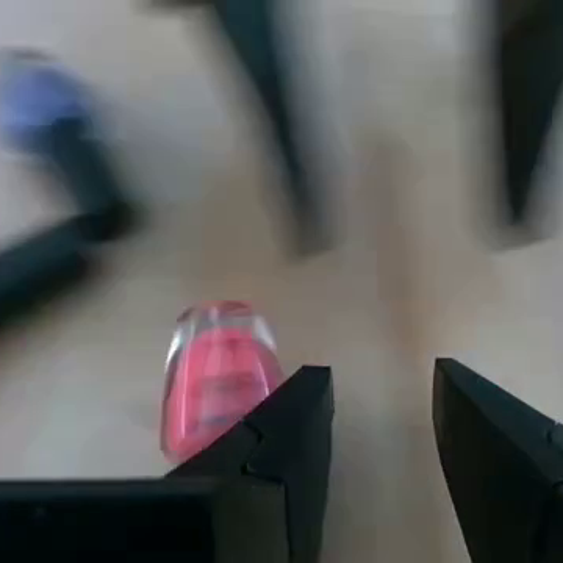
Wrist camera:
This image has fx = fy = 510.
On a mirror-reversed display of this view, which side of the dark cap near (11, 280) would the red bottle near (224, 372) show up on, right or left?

left

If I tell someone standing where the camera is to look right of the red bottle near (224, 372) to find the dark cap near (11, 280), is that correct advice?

no

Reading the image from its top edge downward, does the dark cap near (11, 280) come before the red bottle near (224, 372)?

yes

